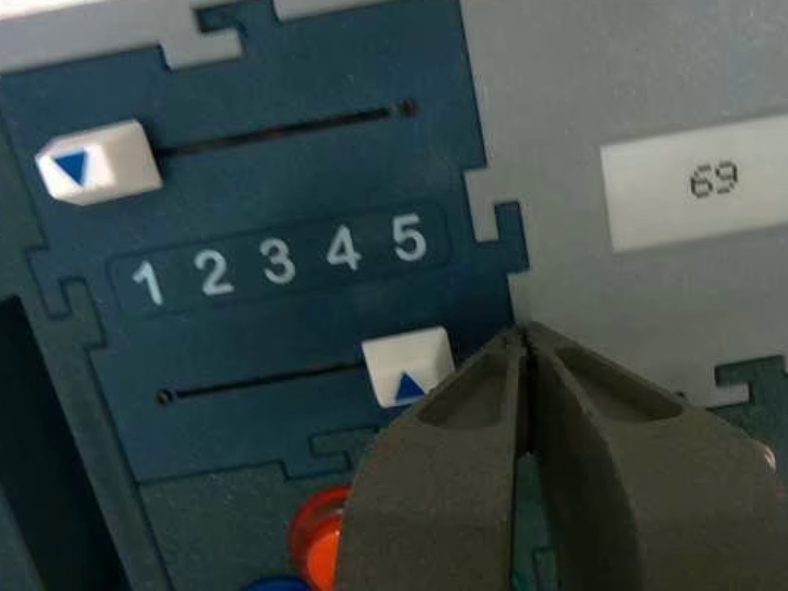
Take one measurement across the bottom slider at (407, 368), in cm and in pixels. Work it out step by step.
Real size ≈ 2.0 cm
Opposite edges: (369, 376), (452, 359)
Size in pixels = √((452 − 369)² + (376 − 359)²) = 85 px
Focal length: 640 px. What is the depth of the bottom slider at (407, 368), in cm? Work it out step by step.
Depth = focal length × real size ÷ size in pixels = 640 × 2.0 ÷ 85 = 15.1 cm
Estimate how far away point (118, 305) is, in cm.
14.4
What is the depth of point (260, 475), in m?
0.156
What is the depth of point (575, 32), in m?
0.132
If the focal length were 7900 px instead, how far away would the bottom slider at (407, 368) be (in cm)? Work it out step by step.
Depth = focal length × real size ÷ size in pixels = 7900 × 2.0 ÷ 85 = 185.9 cm
